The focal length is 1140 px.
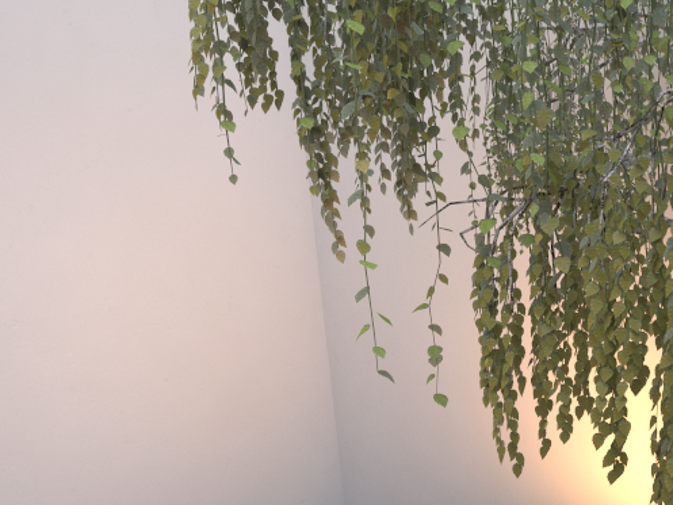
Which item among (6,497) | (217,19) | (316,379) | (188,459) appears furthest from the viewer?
(316,379)

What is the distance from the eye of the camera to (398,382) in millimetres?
4282

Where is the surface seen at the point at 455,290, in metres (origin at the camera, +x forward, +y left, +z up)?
(4.03, -0.39, -0.12)

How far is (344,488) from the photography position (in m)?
4.56

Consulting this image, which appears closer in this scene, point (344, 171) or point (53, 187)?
point (53, 187)

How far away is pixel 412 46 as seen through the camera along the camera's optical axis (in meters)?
1.89

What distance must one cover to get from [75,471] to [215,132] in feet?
4.07

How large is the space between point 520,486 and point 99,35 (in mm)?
1964

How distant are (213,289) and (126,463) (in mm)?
663

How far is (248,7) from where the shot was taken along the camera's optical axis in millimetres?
2068

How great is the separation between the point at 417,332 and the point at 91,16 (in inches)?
55.4

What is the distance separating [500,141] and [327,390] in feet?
7.22

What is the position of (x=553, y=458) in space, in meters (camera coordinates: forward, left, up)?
(3.73, -0.68, -0.67)

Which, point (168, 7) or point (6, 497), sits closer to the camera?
point (6, 497)

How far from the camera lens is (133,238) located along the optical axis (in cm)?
413

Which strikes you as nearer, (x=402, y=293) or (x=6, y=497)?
(x=6, y=497)

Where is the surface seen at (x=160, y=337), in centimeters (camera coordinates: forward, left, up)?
(415, 57, -30)

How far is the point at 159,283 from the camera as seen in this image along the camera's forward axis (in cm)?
417

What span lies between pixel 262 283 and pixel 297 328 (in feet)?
0.71

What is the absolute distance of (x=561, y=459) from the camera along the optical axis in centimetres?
370

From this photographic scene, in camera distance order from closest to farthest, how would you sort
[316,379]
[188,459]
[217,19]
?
[217,19] → [188,459] → [316,379]

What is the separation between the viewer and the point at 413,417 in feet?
13.9

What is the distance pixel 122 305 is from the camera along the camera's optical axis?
4087 millimetres
